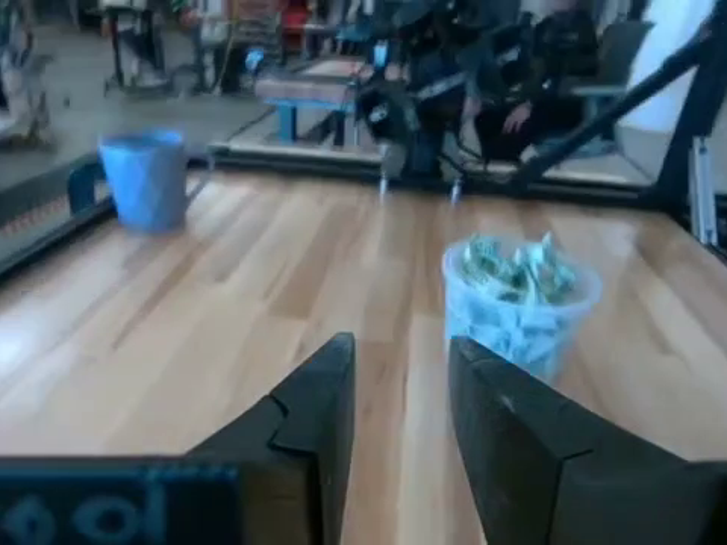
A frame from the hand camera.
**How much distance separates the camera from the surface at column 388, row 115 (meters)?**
Estimated at 0.568 meters.

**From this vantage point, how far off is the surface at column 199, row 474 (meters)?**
I'd estimate 0.035 meters.

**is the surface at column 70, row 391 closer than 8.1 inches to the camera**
No.

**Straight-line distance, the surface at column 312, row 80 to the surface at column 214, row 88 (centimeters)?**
That's roughly 362.2 centimeters.

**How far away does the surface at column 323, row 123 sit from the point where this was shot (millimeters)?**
Roughly 1933 millimeters from the viewpoint.

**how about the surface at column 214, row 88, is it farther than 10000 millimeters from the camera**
No.

